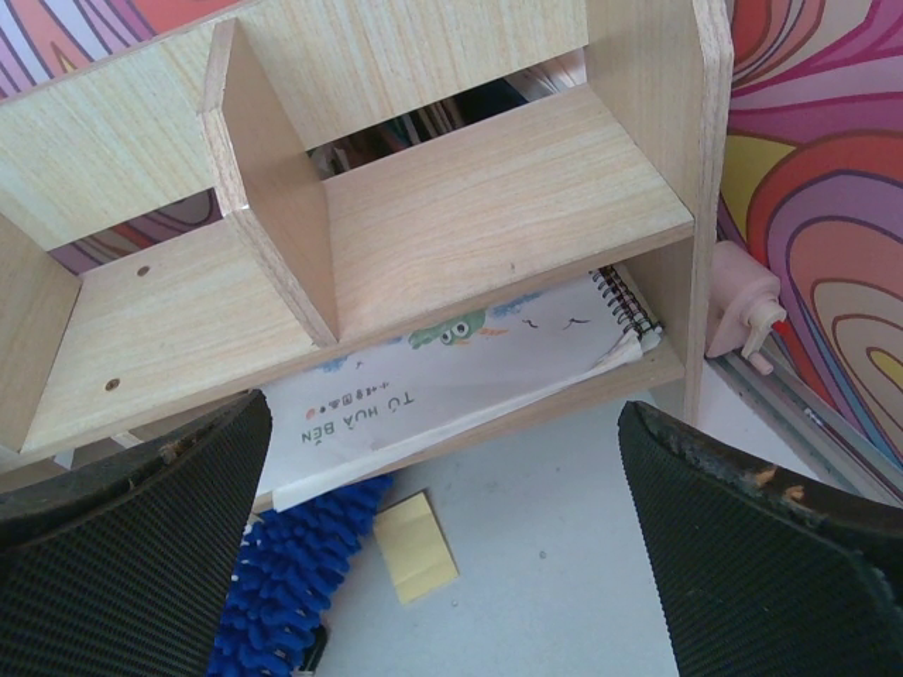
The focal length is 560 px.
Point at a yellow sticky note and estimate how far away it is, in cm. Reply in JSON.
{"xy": [409, 536], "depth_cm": 46.8}
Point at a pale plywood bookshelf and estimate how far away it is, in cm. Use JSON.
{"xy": [597, 175], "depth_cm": 29.4}
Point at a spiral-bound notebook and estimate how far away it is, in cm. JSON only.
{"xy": [371, 408], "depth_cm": 38.7}
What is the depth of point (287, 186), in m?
0.272
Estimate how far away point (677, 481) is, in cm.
11.3
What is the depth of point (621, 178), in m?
0.287
